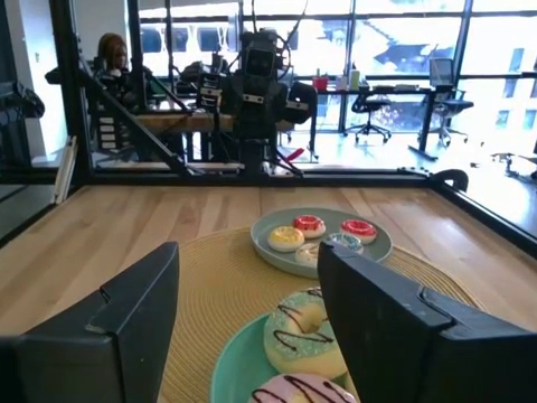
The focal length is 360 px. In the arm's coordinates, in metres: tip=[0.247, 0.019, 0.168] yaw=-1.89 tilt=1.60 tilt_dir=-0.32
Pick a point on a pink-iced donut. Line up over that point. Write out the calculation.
Pink-iced donut: pixel (289, 386)
Going straight down, the gripper lands: below the picture
Gap right in the picture ≈ 0.028 m
Gap up in the picture ≈ 0.093 m
Picture right, in the arm's axes = (cos(yaw), sin(yaw)) = (cos(-1.89), sin(-1.89)) = (-0.314, -0.949)
Picture up, in the arm's axes = (-sin(yaw), cos(yaw)) = (0.949, -0.314)
Move = gap right * picture right + gap up * picture up = 0.028 * (-0.314, -0.949) + 0.093 * (0.949, -0.314) = (0.079, -0.056) m
Goal = tip + move = (0.247, 0.019) + (0.079, -0.056) = (0.326, -0.037) m
Length of the move = sqrt(0.079^2 + (-0.056)^2) = 0.097 m
Lined up before moving (within 0.02 m)? 0.097 >= 0.02, so no
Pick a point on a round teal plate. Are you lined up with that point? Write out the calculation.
Round teal plate: pixel (378, 250)
Going straight down, the gripper lands: below the picture
Gap right in the picture ≈ 0.184 m
Gap up in the picture ≈ 0.324 m
Picture right, in the arm's axes = (cos(yaw), sin(yaw)) = (cos(-1.89), sin(-1.89)) = (-0.314, -0.949)
Picture up, in the arm's axes = (-sin(yaw), cos(yaw)) = (0.949, -0.314)
Move = gap right * picture right + gap up * picture up = 0.184 * (-0.314, -0.949) + 0.324 * (0.949, -0.314) = (0.250, -0.276) m
Goal = tip + move = (0.247, 0.019) + (0.250, -0.276) = (0.497, -0.257) m
Length of the move = sqrt(0.250^2 + (-0.276)^2) = 0.372 m
Lined up (within 0.02 m)? 0.372 >= 0.02, so no
